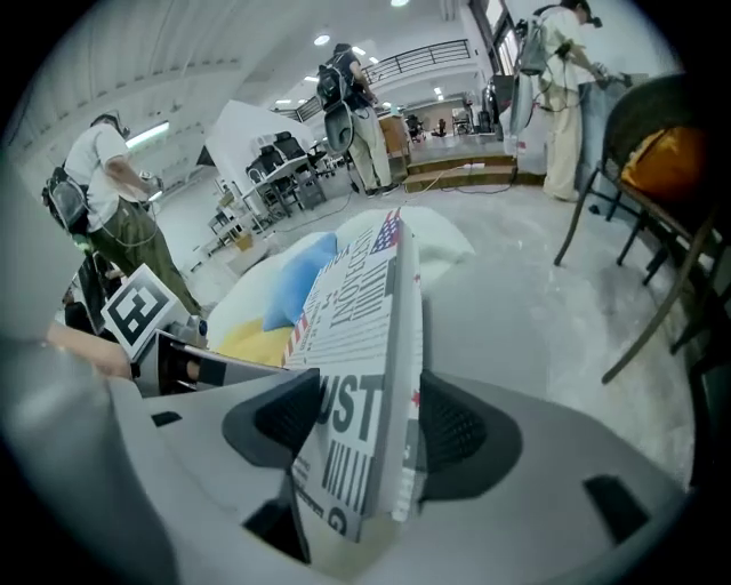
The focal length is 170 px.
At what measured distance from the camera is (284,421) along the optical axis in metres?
0.06

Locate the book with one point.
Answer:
(355, 344)

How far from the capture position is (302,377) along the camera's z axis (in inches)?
3.06

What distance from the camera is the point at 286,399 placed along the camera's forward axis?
62mm

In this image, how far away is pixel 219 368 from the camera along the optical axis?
0.313ft

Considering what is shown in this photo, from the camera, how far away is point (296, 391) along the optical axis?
0.227ft

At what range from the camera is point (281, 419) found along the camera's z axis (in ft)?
0.19

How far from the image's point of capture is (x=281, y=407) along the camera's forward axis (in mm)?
58
